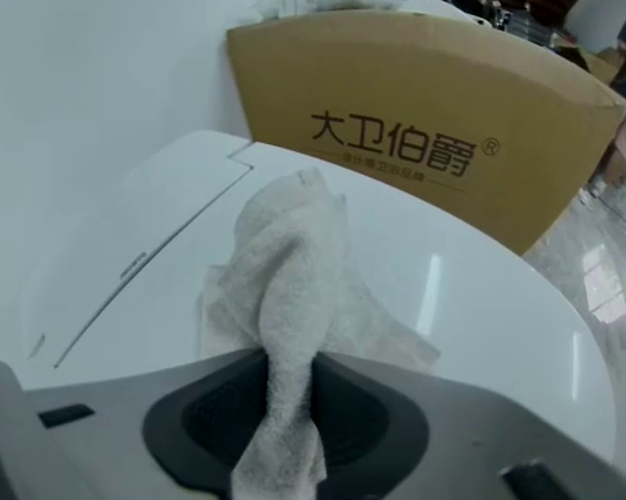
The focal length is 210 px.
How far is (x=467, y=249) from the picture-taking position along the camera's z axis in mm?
163

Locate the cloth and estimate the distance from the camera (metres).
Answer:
(291, 263), 0.111 metres

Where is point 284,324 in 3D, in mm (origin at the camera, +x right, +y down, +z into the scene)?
(-14, 39, 102)

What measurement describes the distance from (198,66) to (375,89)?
0.389 meters

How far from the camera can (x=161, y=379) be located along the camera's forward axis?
56 millimetres

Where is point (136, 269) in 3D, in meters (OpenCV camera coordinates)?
(-0.161, 0.019, 0.149)

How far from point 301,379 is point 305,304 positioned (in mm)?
40

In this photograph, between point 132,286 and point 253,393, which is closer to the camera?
point 253,393

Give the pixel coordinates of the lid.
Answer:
[478, 312]

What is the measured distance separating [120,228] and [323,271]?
9.12 inches

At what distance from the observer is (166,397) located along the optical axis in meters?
0.047

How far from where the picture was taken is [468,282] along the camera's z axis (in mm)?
148

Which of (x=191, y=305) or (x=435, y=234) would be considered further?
(x=435, y=234)

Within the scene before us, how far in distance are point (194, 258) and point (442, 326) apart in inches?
7.96

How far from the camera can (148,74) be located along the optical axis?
0.247 metres

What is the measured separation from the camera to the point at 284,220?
0.118 m

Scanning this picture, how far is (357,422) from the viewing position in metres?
0.066

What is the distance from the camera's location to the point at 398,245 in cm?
16.7

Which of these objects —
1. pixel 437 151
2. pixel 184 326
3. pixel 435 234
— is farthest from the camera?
pixel 437 151
